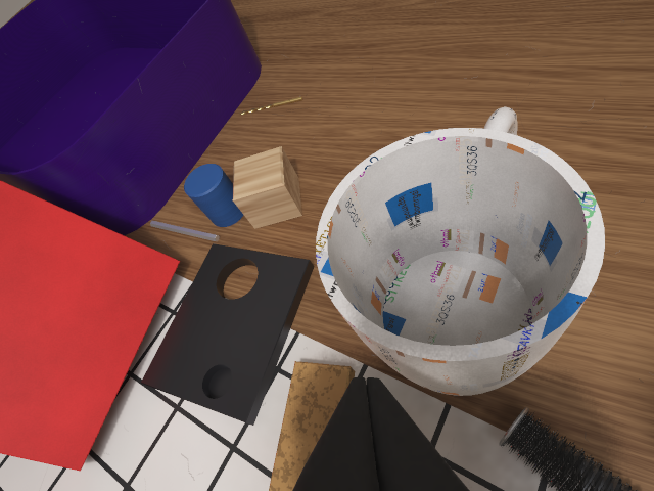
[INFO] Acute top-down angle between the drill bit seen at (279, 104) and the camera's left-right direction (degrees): 2°
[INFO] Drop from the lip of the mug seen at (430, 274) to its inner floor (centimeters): 7.8 cm
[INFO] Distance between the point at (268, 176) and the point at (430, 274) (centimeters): 11.6 cm
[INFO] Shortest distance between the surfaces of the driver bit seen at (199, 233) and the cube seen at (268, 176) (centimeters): 2.7 cm
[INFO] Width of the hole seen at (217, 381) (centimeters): 1.8 cm
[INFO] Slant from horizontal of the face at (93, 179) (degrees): 90°
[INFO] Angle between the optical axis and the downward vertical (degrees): 36°
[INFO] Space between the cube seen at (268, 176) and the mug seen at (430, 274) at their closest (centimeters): 7.6 cm
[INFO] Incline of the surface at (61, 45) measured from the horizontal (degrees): 90°
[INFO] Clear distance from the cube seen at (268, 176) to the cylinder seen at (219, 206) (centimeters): 0.6 cm
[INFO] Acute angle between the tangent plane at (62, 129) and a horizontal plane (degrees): 0°
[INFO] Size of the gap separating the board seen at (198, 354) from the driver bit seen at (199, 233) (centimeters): 0.7 cm
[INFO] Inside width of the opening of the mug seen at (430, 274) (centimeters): 8.5 cm
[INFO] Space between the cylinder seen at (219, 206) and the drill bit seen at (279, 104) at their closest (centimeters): 9.3 cm
